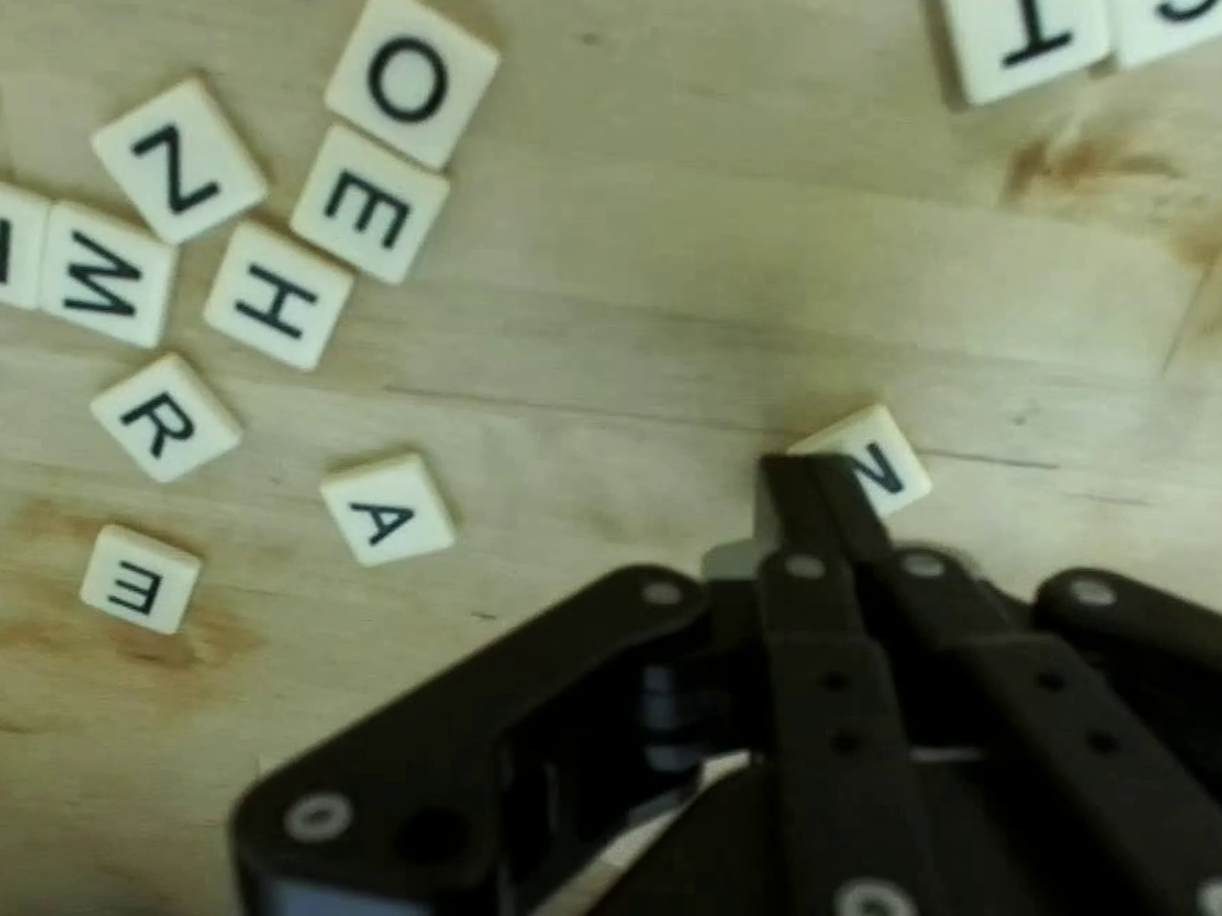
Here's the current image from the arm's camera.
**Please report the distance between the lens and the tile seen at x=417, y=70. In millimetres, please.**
approximately 140 millimetres

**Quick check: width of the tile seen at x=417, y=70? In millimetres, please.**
approximately 19 millimetres

